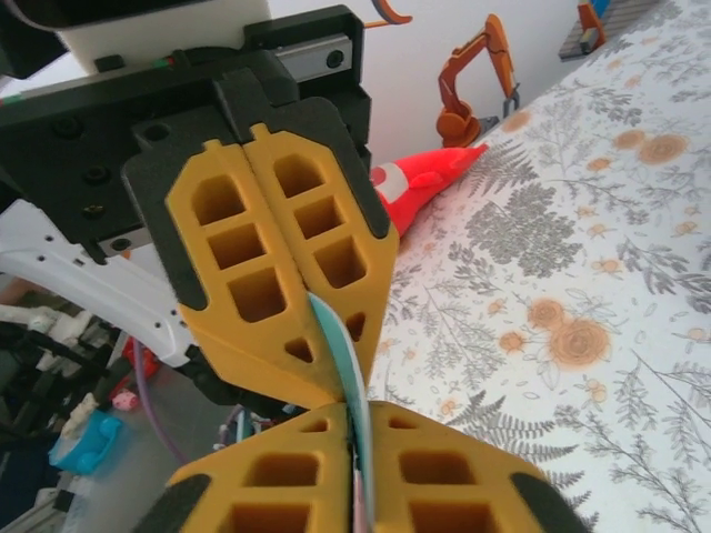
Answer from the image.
1. Am I, at my fingertips, closer than 1 centimeter to the teal credit card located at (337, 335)? Answer yes or no.
No
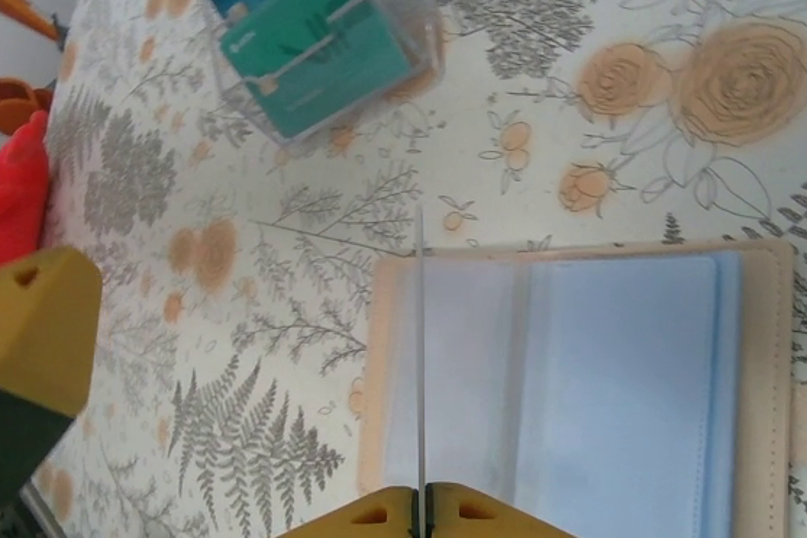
2. Am I, at my fingertips, closer than 40 centimeters to the teal credit card? Answer yes or no.
Yes
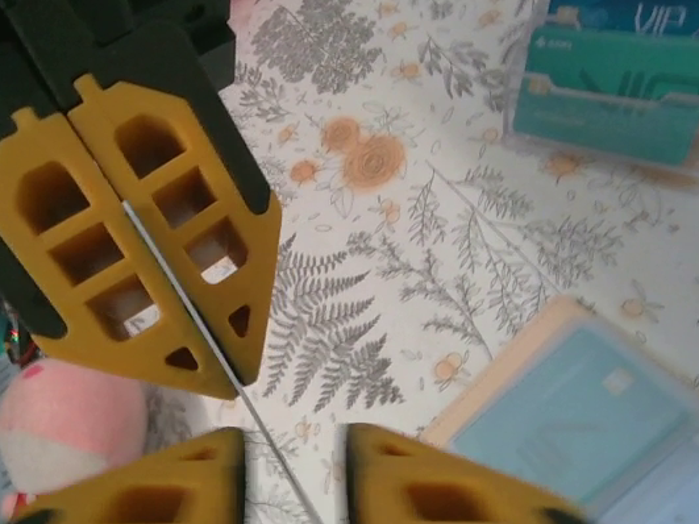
3. Am I, at my fingertips, closer than 10 centimeters to the teal credit card located at (615, 92)? Answer yes or no.
No
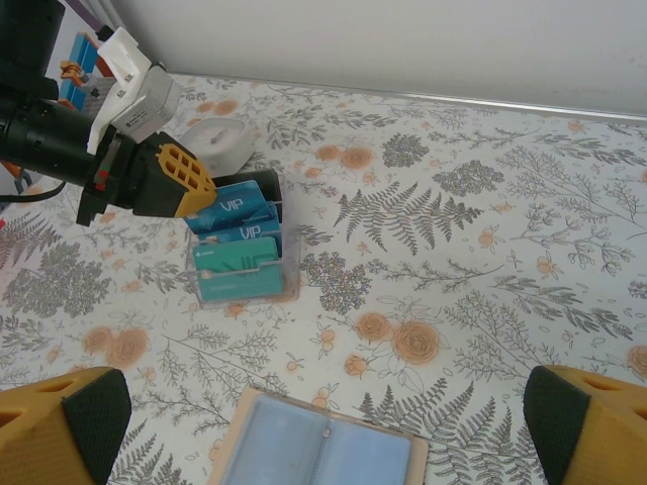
4. Am I, at my fingertips, closer than 50 centimeters to the blue credit card located at (239, 201)? Answer yes or no.
Yes
